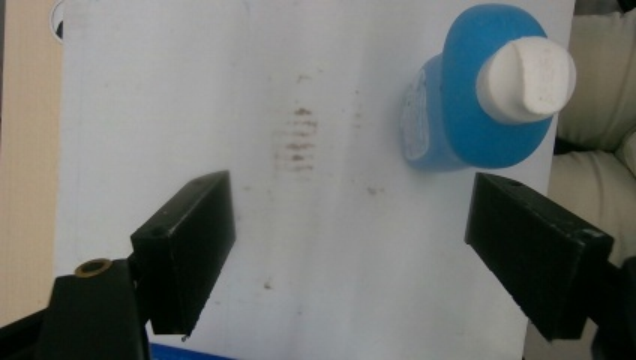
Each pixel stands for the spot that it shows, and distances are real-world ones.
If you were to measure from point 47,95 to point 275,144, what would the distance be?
0.273 m

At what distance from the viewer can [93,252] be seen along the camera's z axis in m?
0.352

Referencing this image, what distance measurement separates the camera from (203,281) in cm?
8.4

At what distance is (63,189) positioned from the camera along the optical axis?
1.157 ft

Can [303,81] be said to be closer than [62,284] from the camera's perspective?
No

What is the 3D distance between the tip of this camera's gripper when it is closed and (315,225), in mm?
215

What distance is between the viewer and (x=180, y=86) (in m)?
0.333

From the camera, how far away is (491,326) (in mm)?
313

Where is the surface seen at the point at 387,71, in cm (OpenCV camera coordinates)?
(6.6, -10.4, 31.1)

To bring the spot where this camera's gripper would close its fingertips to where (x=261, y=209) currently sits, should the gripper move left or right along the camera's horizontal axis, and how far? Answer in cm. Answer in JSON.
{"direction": "left", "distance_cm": 6.7}

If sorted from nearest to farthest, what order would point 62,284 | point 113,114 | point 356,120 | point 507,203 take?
1. point 62,284
2. point 507,203
3. point 356,120
4. point 113,114

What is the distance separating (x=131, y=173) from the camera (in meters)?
0.343

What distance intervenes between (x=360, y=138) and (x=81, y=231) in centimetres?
31.7

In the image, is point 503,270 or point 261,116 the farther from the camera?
point 261,116

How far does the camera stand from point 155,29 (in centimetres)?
33.2

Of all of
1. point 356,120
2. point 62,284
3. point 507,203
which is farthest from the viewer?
point 356,120

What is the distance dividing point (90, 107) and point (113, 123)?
1.23 inches

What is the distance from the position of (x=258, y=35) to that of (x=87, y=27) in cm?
18.5

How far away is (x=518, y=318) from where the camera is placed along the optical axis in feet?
1.016

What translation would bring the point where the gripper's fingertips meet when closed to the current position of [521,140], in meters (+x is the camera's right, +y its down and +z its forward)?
(0.081, -0.025, 0.031)

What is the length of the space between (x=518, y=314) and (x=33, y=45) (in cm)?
58.6

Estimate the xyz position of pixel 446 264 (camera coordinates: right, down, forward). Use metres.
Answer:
(0.124, 0.082, 0.314)

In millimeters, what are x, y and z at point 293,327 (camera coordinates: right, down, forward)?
(-26, 151, 333)

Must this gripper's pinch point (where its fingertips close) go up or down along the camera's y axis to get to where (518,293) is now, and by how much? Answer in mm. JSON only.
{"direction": "down", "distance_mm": 21}

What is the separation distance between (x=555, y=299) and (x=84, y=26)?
17.45 inches

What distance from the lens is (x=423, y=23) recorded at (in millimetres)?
305
